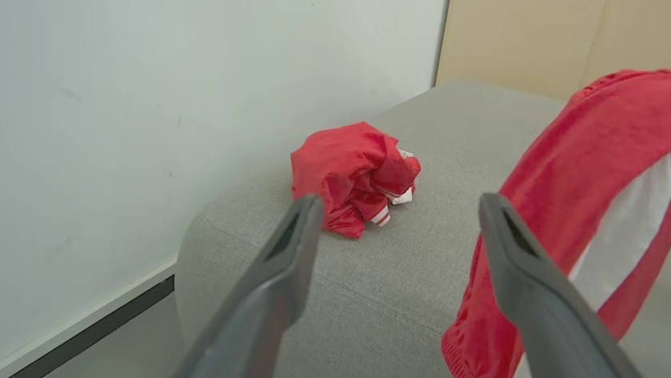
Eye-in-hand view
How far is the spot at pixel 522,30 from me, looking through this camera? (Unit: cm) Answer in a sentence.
In camera coordinates, the spot at pixel 522,30 has a depth of 121.1cm.

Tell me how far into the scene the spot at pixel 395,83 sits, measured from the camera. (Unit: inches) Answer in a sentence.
The distance between the lens and the spot at pixel 395,83 is 56.8in.

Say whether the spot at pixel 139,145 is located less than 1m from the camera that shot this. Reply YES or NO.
YES

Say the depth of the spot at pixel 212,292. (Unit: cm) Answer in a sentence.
The distance between the lens and the spot at pixel 212,292 is 53.1cm.

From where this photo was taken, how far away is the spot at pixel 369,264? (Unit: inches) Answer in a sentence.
Seen from the camera, the spot at pixel 369,264 lies at a depth of 18.2in.

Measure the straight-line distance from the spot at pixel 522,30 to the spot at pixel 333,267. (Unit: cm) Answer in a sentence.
In the real scene, the spot at pixel 522,30 and the spot at pixel 333,267 are separated by 115.4cm, point to point.

